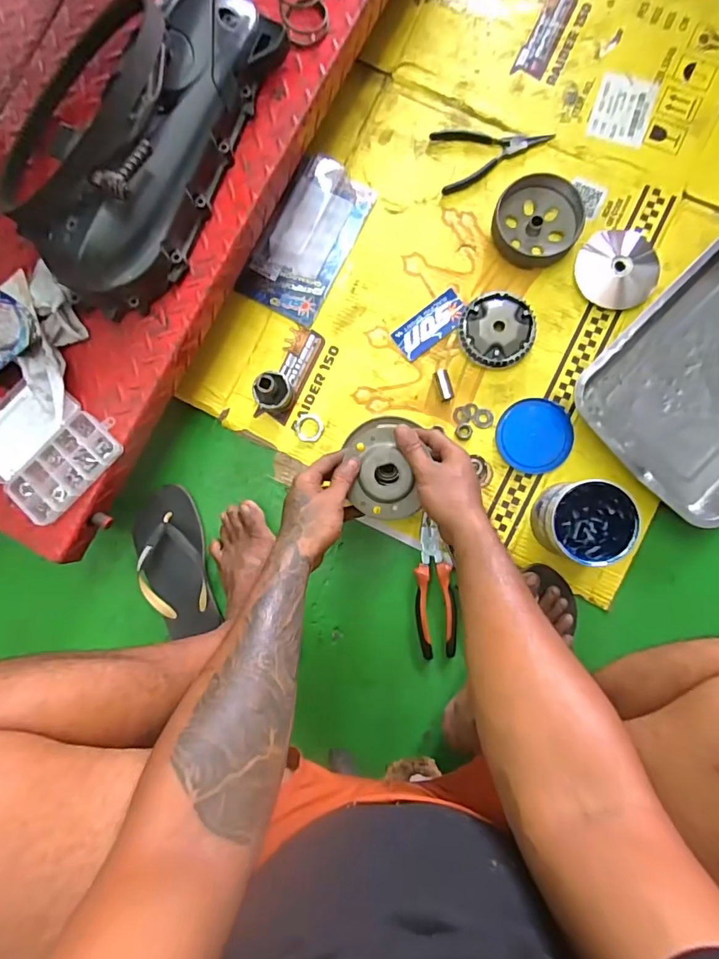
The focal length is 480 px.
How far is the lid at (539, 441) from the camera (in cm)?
66.1
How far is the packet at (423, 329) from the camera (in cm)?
66.4
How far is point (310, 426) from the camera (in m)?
0.671
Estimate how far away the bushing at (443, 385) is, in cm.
65.2
